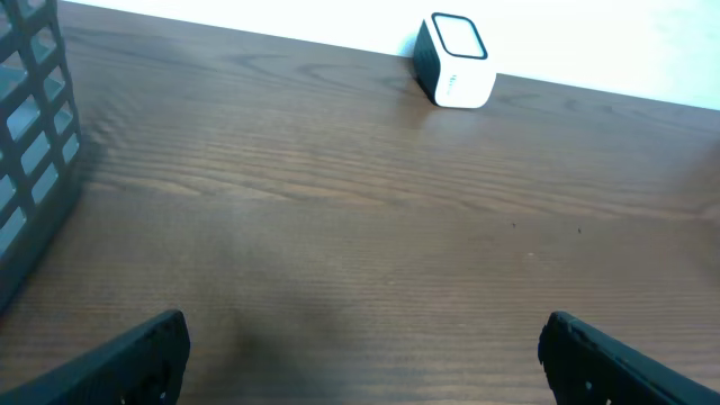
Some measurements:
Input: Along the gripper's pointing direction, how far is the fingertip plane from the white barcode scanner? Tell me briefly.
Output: 423 millimeters or so.
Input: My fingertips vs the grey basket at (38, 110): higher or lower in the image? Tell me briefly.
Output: The fingertips are lower in the image.
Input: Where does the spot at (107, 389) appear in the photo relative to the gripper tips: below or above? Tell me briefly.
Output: In the photo, the spot at (107, 389) is below the gripper tips.
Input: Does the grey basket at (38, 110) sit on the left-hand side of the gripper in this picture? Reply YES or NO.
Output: YES
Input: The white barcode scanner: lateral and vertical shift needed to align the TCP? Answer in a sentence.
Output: Move 116 millimeters to the right and 24 millimeters up to align with the white barcode scanner.
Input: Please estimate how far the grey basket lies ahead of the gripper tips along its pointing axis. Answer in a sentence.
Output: I'd say 125 millimeters.
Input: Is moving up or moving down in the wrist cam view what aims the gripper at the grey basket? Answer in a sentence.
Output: Head up to aim at the grey basket.
